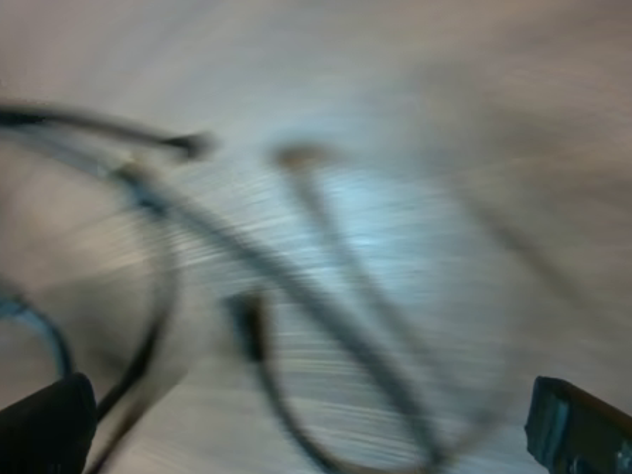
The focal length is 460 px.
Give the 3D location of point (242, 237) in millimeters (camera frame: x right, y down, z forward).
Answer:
(-41, 0, 256)

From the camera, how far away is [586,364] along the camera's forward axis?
146 mm

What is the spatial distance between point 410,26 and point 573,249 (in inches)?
4.17

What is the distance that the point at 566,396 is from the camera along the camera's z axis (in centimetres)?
8.4

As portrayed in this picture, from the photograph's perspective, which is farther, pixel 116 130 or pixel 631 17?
pixel 116 130

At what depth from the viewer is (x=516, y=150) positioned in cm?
15.8

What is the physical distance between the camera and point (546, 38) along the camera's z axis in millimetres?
150

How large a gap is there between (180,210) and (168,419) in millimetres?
143

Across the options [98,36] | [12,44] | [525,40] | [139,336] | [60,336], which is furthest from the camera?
[12,44]

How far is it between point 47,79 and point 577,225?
48.0 cm

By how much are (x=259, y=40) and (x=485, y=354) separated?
18.9 cm

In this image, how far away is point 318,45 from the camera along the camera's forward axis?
0.707 feet

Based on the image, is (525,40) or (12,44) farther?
(12,44)

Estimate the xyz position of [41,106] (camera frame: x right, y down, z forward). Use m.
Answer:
(-0.275, -0.130, 0.456)

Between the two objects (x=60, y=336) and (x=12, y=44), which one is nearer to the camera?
(x=60, y=336)

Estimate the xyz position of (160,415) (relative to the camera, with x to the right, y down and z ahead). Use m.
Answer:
(-0.109, 0.125, 0.321)

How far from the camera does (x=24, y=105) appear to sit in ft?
1.600

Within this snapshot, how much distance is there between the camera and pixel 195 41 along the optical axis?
280mm

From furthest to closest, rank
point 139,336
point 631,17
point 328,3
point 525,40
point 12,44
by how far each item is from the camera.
point 12,44 → point 139,336 → point 328,3 → point 525,40 → point 631,17

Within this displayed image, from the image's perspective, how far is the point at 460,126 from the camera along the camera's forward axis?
0.560ft

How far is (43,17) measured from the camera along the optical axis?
1.465 feet

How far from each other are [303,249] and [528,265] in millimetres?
105

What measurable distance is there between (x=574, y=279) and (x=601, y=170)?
35mm
